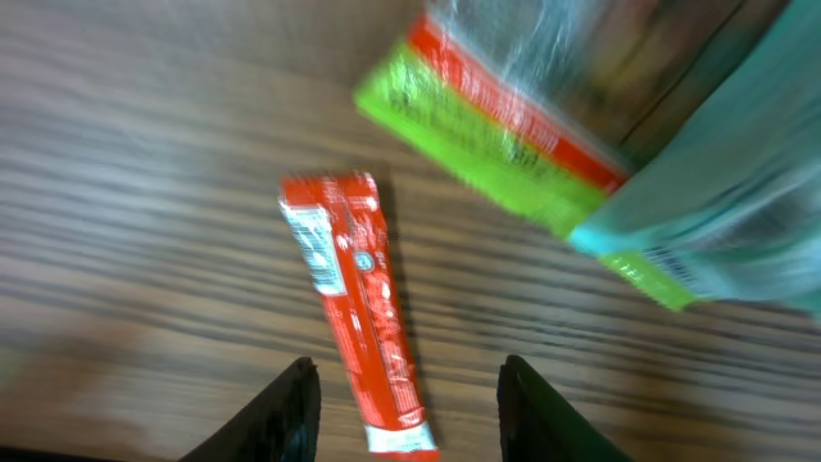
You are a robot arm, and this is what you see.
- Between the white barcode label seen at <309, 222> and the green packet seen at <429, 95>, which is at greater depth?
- The white barcode label is farther.
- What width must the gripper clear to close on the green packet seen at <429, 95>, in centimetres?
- Around 3.1 cm across.
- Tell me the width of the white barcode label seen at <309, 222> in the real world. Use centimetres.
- About 1.2 cm, judging by the image.
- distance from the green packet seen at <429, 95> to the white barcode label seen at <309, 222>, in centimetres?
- Roughly 5.9 cm in a straight line.
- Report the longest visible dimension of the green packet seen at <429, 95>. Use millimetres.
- I'd put the green packet seen at <429, 95> at 82 mm.
